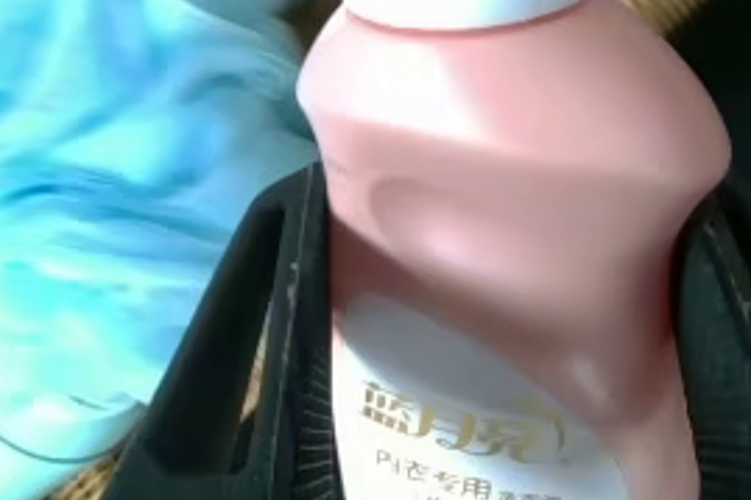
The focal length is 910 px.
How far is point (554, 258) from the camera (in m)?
0.10
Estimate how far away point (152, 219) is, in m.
0.21
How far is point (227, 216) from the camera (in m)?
0.21
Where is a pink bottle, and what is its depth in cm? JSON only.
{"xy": [520, 127], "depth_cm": 9.6}
